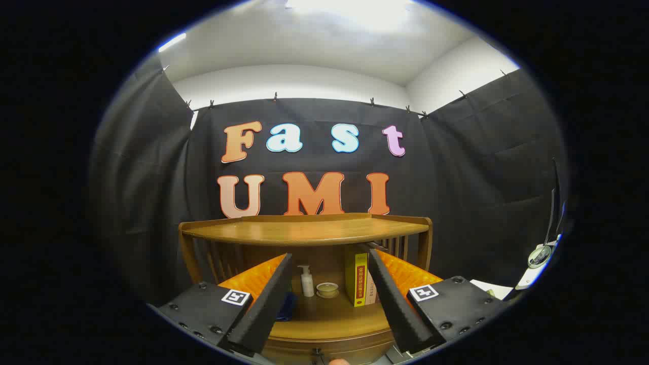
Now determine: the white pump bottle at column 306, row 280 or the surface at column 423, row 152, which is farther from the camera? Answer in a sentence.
Of the white pump bottle at column 306, row 280 and the surface at column 423, row 152, the camera is farther from the surface at column 423, row 152.
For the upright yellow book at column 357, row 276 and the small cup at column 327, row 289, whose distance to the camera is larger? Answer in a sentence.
In terms of distance to the camera, between the upright yellow book at column 357, row 276 and the small cup at column 327, row 289 the larger belongs to the small cup.
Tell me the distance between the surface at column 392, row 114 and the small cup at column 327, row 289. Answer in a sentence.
The segment joining the surface at column 392, row 114 and the small cup at column 327, row 289 has a length of 148.5 centimetres.
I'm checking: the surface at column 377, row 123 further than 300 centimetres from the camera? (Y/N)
N.
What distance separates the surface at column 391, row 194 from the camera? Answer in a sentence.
The estimated depth of the surface at column 391, row 194 from the camera is 105.4 centimetres.
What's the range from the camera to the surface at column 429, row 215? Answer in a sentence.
Seen from the camera, the surface at column 429, row 215 lies at a depth of 112.2 centimetres.
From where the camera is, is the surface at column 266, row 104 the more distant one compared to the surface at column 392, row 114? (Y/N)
N.
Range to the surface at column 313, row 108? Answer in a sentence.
The distance between the lens and the surface at column 313, row 108 is 107.4 centimetres.
